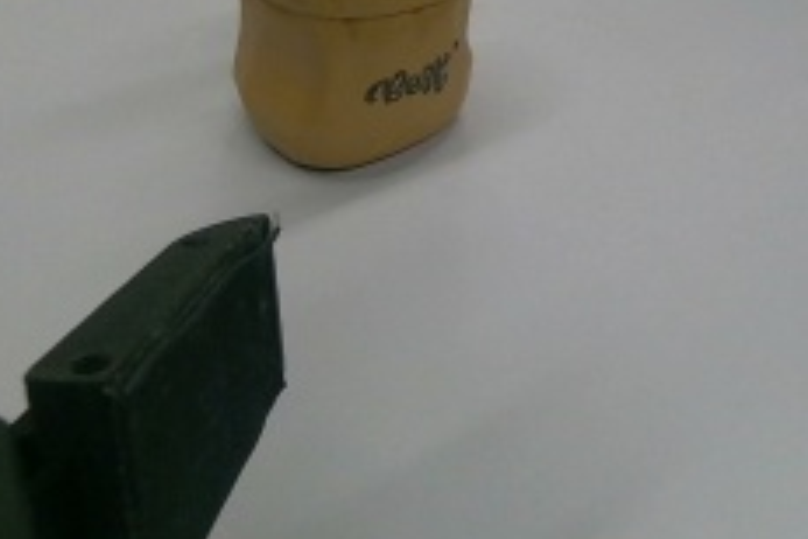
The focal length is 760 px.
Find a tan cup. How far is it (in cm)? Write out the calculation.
Pixel: (351, 47)
Edges: (243, 21), (466, 21)
Apparent size = 466 - 243 = 223 px
True size: about 7.4 cm
Distance from the camera = focal length * true size / apparent size = 760 * 7.4 / 223 = 25.2 cm
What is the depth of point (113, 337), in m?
0.069
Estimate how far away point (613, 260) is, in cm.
25.0
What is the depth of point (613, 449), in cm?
19.9
